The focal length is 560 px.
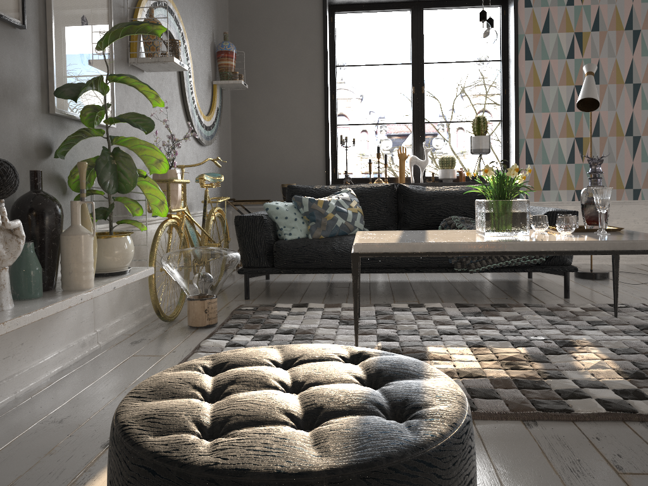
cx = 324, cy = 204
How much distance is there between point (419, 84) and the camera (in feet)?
18.2

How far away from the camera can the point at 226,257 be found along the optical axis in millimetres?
2991

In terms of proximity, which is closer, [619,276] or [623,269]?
[619,276]

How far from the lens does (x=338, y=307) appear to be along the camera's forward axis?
135 inches

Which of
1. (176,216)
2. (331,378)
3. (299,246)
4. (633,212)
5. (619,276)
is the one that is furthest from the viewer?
(633,212)

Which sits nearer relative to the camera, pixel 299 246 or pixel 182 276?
pixel 182 276

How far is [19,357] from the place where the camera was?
2143 mm

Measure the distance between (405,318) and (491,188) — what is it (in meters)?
0.87

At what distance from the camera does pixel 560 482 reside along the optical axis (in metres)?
1.41

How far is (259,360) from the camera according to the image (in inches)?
53.0

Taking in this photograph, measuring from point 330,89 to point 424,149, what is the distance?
43.7 inches

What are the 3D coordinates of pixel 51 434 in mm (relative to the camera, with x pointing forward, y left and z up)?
(1756, 855, -721)

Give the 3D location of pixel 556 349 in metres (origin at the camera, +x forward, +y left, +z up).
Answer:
(2.49, -1.03, -0.64)

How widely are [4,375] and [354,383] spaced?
1518mm

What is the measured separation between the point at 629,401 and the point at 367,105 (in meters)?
35.0

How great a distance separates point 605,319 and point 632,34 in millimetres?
3347

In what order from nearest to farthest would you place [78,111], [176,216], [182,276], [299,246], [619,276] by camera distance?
[78,111] < [182,276] < [176,216] < [299,246] < [619,276]

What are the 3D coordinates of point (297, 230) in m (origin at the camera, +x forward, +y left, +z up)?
(3.96, 0.19, -0.18)

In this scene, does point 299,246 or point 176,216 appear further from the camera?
point 299,246

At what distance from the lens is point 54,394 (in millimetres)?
2100

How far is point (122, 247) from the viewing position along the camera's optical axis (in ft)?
7.93

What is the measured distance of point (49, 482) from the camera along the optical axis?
4.79 ft

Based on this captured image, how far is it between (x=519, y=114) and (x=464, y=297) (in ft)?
7.48
